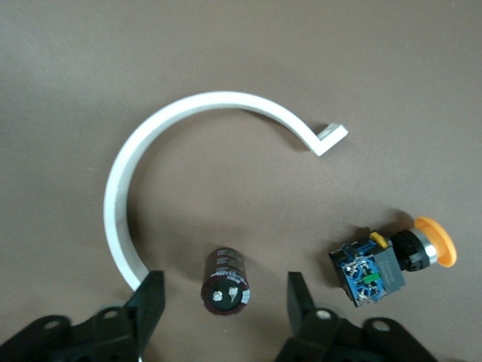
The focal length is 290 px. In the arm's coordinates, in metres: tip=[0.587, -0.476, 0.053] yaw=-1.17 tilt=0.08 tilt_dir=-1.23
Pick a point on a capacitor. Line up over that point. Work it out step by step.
Capacitor: at (224, 280)
Where the gripper would land: (224, 286)
Gap right in the image ≈ 0.000 m
Gap up in the image ≈ 0.003 m
Image right, in the arm's axes = (cos(yaw), sin(yaw)) = (cos(-1.17), sin(-1.17)) = (0.390, -0.921)
Image up, in the arm's axes = (-sin(yaw), cos(yaw)) = (0.921, 0.390)
Move = gap right × image right + gap up × image up = 0.000 × (0.390, -0.921) + 0.003 × (0.921, 0.390) = (0.003, 0.001) m
Target = tip + move = (0.587, -0.476) + (0.003, 0.001) = (0.590, -0.475) m
Length of the move = √(0.003² + 0.001²) = 0.003 m
Lined up before moving (within 0.02 m)? 0.003 < 0.02, so yes
